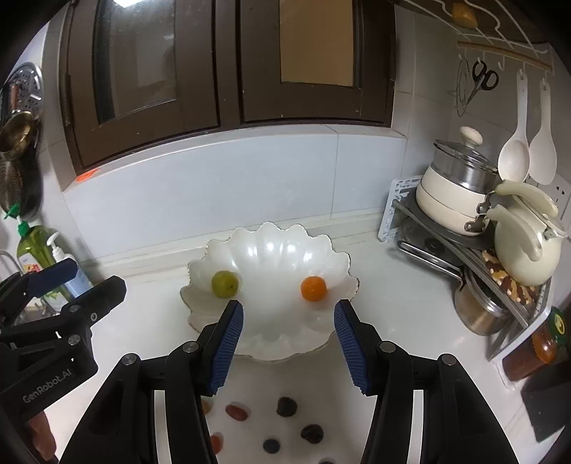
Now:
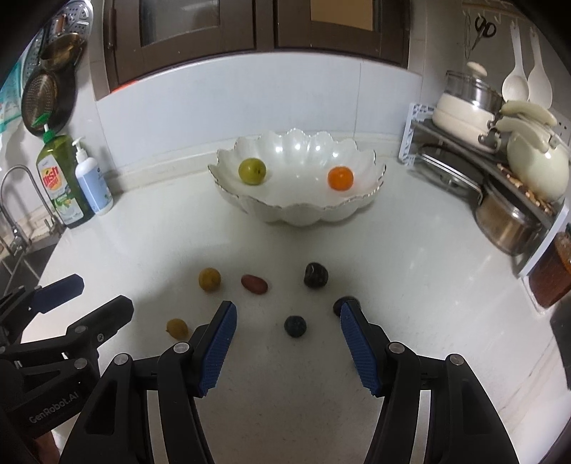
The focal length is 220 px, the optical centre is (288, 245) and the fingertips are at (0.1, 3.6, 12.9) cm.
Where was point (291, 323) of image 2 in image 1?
[268, 446]
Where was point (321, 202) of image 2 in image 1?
[294, 318]
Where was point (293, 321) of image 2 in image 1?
[269, 445]
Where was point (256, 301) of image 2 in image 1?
[239, 424]
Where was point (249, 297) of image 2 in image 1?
[233, 422]
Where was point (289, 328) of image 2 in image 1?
[267, 449]
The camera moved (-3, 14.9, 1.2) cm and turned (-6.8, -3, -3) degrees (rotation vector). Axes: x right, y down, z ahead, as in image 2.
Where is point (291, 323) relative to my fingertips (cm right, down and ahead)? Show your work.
Match in image 1: (268, 446)
Lens distortion: too large to triangulate
Depth by eye: about 20.3 cm
Right of the camera: about 0.3 cm
Down from the camera: about 7.6 cm
Offset = (right, down, depth) - fingertips = (0.3, 7.6, 20.3) - (0.1, 3.6, 12.9) = (0.2, 4.0, 7.4) cm
Between the fingers? no
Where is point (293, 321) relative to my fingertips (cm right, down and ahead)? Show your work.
Match in image 1: (269, 445)
Lens distortion: too large to triangulate
Depth by eye: about 20.4 cm
Right of the camera: about 0.5 cm
Down from the camera: about 7.4 cm
Offset = (right, down, depth) - fingertips = (0.5, 7.4, 20.4) - (0.1, 3.6, 12.9) = (0.4, 3.8, 7.5) cm
Between the fingers? no
